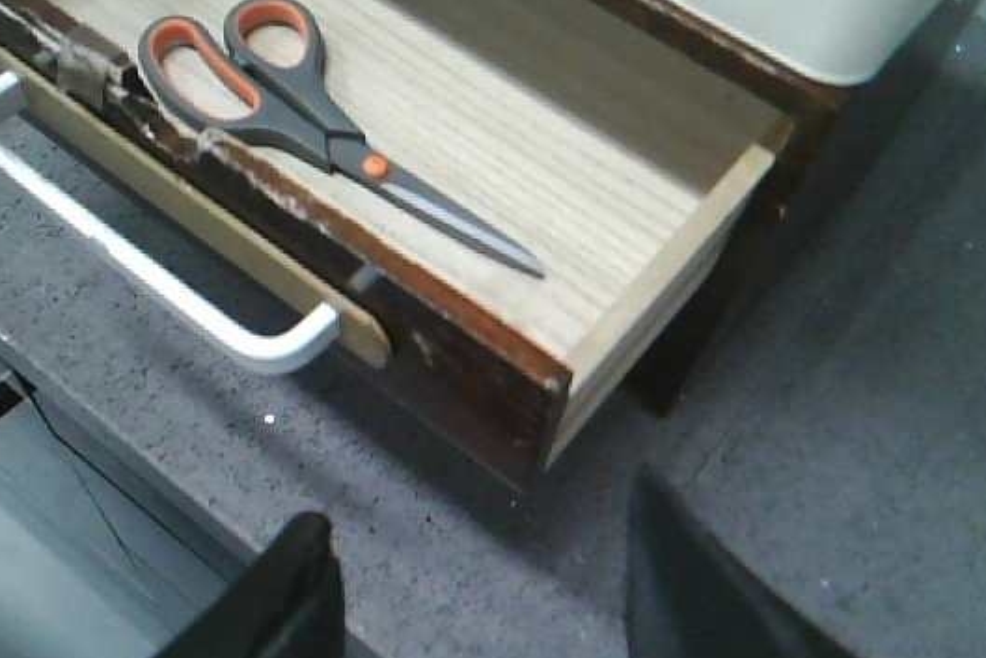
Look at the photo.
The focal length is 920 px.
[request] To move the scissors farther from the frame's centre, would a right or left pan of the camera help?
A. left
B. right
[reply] B.
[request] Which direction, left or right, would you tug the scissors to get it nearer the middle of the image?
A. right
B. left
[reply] A.
